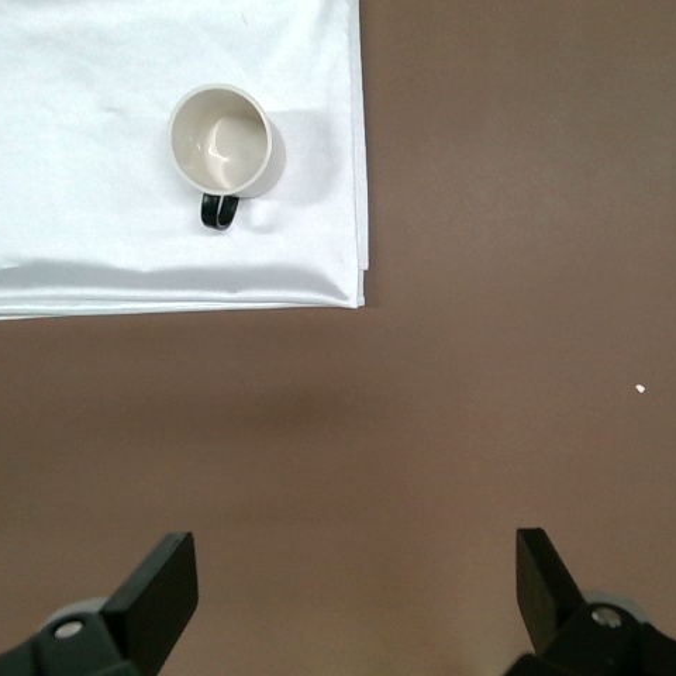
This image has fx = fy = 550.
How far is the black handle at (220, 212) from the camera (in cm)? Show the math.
True span ≈ 3.3 cm
Opposite edges: (201, 211), (235, 213)
Span in the image = √((235 - 201)² + (213 - 211)²) = 34 px
Distance = focal length · true span / span in the image = 550 · 3.3 / 34 = 53.4 cm
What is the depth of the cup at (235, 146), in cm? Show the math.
True span ≈ 10.4 cm
Opposite edges: (180, 173), (275, 127)
Span in the image = √((275 - 180)² + (173 - 127)²) = 106 px
Distance = focal length · true span / span in the image = 550 · 10.4 / 106 = 54.0 cm
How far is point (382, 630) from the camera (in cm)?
65.5
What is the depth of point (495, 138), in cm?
56.1
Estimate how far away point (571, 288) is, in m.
0.58
